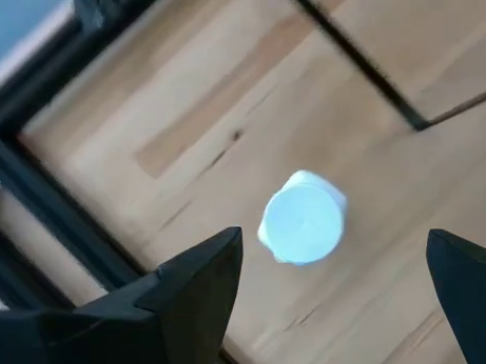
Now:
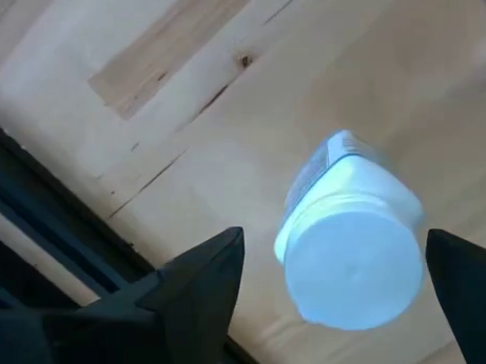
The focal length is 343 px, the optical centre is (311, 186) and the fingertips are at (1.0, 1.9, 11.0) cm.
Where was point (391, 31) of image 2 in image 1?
[325, 114]
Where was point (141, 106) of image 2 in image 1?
[167, 169]
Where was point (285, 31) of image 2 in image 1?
[260, 117]
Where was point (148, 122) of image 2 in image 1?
[170, 179]
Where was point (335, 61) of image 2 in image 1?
[293, 133]
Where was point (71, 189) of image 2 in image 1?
[112, 231]
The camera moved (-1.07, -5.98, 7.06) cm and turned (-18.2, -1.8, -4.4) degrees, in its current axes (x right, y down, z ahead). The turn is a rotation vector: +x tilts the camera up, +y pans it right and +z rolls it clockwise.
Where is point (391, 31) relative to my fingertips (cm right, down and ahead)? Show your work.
Match in image 1: (325, 114)
Lens distortion: small
Without the rotation = (325, 114) rotated by (18.2, 1.8, 4.4) degrees = (349, -11)
Disparity in x = 349 - 391 = -42 px
Pixels from centre = 349 - 311 = 38 px
Depth = (focal length * move right - pixels from centre * move ahead) / disparity = (343 * (-1.07) - 38 * 7.06) / (-42) = (-367.01 - 268.28) / (-42) = -635.29 / (-42) = 15.1 cm
Right of the camera = (x - centre x) * depth / focal length = (391 - 311) * 15.1 / 343 = 3.5 cm
Down from the camera = (y - centre y) * depth / focal length = (31 - 186) * 15.1 / 343 = -6.8 cm
From the fingertips = (right, down, depth) - fingertips = (3.5, -6.8, 15.1) - (1.0, 1.9, 11.0) = (2.5, -8.7, 4.1) cm
Between the fingers? no
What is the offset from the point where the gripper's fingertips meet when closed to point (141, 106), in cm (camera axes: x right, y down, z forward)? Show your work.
Match in image 1: (167, 169)
Lens distortion: small
Without the rotation = (167, 169) rotated by (18.2, 1.8, 4.4) degrees = (176, 43)
Disparity in y = 43 - 106 = -63 px
Pixels from centre = 43 - 186 = -143 px
Depth = (focal length * move down - pixels from centre * move ahead) / disparity = (343 * (-5.98) - (-143) * 7.06) / (-63) = (-2051.14 - (-1009.58)) / (-63) = -1041.56 / (-63) = 16.5 cm
Right of the camera = (x - centre x) * depth / focal length = (141 - 311) * 16.5 / 343 = -8.2 cm
Down from the camera = (y - centre y) * depth / focal length = (106 - 186) * 16.5 / 343 = -3.8 cm
From the fingertips = (right, down, depth) - fingertips = (-8.2, -3.8, 16.5) - (1.0, 1.9, 11.0) = (-9.2, -5.7, 5.5) cm
Between the fingers? no
